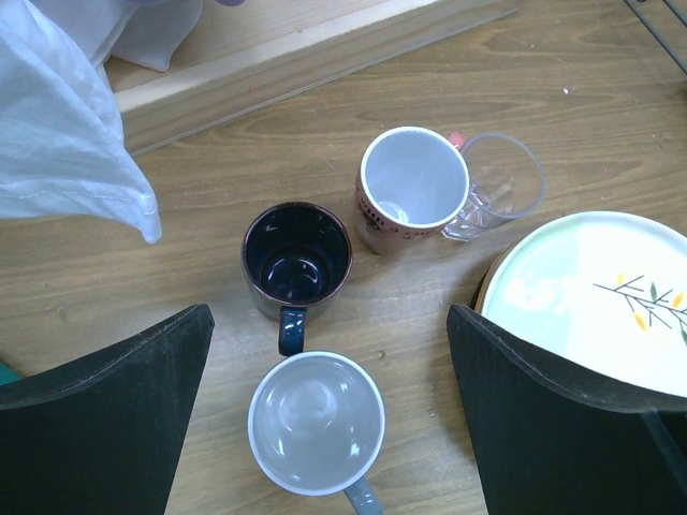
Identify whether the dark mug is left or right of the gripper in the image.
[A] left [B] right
[A]
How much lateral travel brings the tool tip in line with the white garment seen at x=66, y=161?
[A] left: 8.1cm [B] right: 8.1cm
[A]
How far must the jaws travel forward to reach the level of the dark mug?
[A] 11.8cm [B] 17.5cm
[A]
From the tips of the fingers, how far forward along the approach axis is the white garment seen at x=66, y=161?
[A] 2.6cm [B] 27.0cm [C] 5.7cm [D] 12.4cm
[A]
